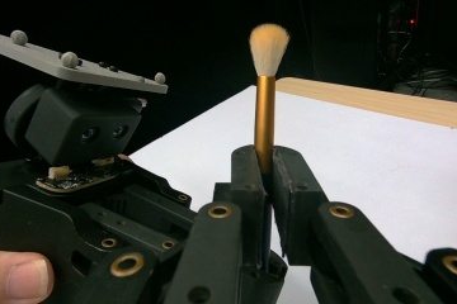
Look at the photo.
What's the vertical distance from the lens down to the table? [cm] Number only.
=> 23.4
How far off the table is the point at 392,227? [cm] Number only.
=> 0.0
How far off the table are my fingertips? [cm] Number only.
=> 16.4
